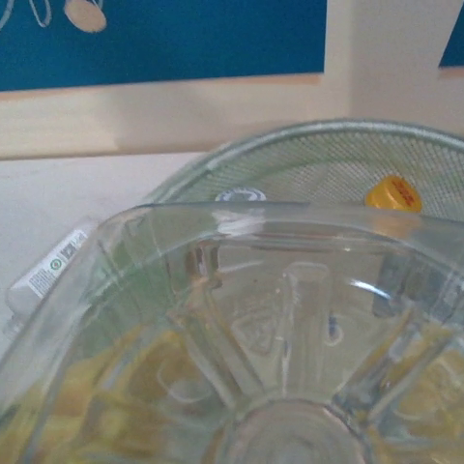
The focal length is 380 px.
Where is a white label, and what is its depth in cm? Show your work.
Pixel: (42, 277)
Edge pixels: (31, 289), (86, 235)
Size in the image = √((86 − 31)² + (289 − 235)²) = 77 px
True size ≈ 8.4 cm
Depth = focal length × true size ÷ size in the image = 380 × 8.4 ÷ 77 = 41.5 cm
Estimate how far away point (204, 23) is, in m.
0.364
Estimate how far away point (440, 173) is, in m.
0.217
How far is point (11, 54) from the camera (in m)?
0.399
